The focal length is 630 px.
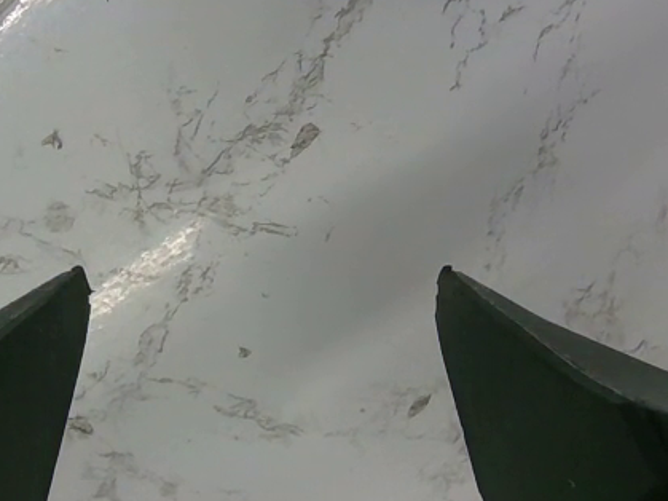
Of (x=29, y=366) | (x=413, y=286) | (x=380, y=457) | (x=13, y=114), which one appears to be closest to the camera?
(x=29, y=366)

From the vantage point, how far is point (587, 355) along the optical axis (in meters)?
0.100

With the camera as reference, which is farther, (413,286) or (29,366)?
(413,286)

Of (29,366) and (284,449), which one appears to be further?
(284,449)

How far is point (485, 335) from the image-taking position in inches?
4.83

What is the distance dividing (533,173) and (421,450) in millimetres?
132

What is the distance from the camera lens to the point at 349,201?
25.6 cm

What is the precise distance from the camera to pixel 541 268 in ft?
0.893

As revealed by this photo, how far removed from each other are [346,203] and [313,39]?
0.067 metres

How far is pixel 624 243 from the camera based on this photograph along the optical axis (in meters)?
0.272

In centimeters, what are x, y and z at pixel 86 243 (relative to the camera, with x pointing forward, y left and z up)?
(25.1, 10.3, 0.3)

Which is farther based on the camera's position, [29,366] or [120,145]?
[120,145]

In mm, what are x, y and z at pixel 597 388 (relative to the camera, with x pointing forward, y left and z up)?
(85, -33, -17)

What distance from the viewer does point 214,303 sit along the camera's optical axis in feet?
0.866

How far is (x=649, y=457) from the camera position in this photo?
0.073m

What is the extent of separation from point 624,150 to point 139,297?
0.208 meters

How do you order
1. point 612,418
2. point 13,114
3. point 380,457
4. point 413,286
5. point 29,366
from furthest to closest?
point 380,457, point 413,286, point 13,114, point 29,366, point 612,418

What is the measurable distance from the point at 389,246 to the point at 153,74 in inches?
4.65

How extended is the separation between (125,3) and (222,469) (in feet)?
0.674

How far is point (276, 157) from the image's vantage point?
9.77 inches

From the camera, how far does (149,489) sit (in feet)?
0.944

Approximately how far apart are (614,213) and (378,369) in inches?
4.63

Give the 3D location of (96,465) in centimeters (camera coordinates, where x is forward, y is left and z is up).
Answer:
(28.2, 10.8, -9.8)
